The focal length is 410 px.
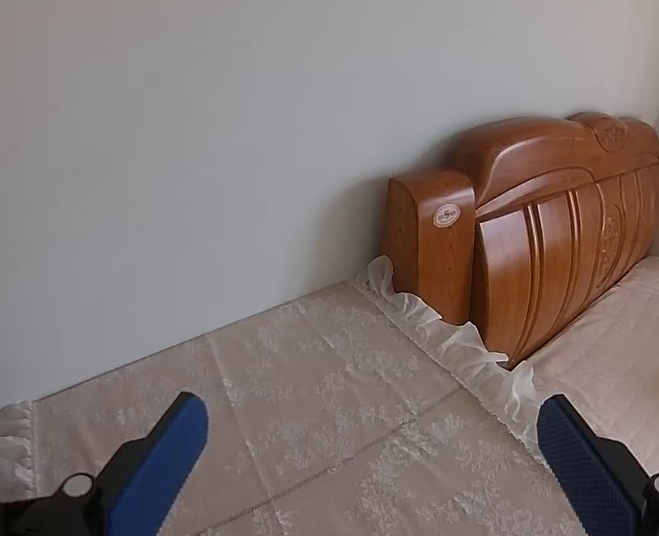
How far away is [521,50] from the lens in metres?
0.676

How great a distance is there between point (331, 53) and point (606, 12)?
871 millimetres

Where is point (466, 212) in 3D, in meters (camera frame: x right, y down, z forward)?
(0.225, -0.093, 0.646)

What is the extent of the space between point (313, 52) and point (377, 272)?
0.369 meters

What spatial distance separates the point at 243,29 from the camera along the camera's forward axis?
0.431m

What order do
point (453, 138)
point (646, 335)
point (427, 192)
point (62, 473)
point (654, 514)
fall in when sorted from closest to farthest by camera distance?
point (654, 514), point (62, 473), point (427, 192), point (453, 138), point (646, 335)

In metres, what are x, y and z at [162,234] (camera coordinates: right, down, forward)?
(-0.221, -0.046, 0.510)

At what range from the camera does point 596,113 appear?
2.911ft

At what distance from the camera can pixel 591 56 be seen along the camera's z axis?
0.807 m

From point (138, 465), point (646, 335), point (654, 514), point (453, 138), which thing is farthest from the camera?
point (646, 335)

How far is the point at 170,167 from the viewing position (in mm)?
474

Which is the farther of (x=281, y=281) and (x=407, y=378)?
(x=281, y=281)

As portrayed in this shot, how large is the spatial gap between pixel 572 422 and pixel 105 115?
1.630 ft

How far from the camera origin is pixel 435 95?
2.061ft

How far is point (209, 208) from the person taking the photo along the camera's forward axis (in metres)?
0.531

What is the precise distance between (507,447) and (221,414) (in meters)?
0.356

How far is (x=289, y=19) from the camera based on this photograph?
1.478 ft

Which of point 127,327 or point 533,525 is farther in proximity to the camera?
point 127,327

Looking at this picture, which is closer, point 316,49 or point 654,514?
point 654,514

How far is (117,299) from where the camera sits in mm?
510

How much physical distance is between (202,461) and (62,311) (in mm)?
275

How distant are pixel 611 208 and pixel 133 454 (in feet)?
4.044

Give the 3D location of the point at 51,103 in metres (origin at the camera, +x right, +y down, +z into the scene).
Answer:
(-0.314, -0.185, 0.352)
